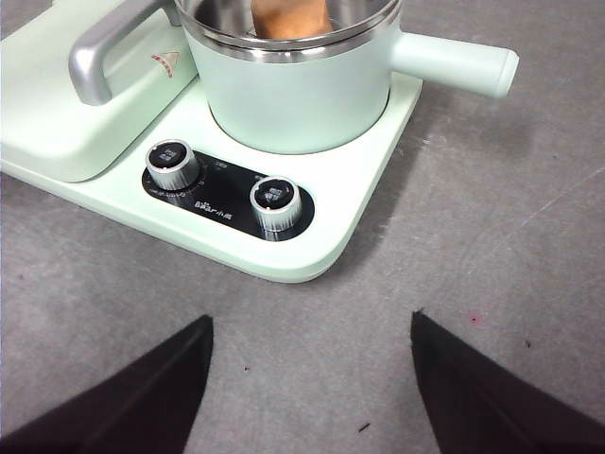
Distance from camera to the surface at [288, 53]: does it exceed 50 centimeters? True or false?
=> False.
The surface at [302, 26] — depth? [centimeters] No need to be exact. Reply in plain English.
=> The camera sees the surface at [302, 26] at a depth of 28 centimeters.
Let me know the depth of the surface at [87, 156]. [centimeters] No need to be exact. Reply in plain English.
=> The surface at [87, 156] appears at a camera distance of 31 centimeters.
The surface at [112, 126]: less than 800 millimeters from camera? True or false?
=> True.
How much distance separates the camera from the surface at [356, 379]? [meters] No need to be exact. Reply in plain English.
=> From the viewpoint of this photo, the surface at [356, 379] is 0.28 meters away.
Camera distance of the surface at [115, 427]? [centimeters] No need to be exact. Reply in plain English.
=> Measured from the camera, the surface at [115, 427] is 7 centimeters away.
